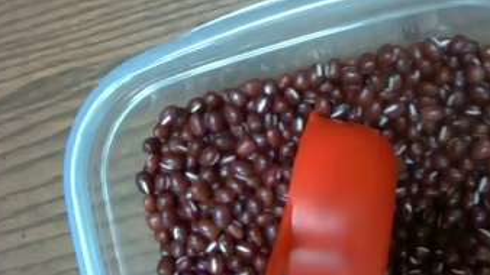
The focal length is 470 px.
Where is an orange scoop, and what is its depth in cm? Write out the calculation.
Position in the image: (337, 222)
Opposite edges: (287, 205), (390, 230)
Size in the image = √((390 − 287)² + (230 − 205)²) = 106 px
Actual size ≈ 3.1 cm
Distance from the camera = focal length × actual size / size in the image = 470 × 3.1 / 106 = 13.7 cm
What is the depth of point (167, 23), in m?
0.212
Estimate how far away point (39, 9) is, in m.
0.224
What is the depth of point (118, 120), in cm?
14.4
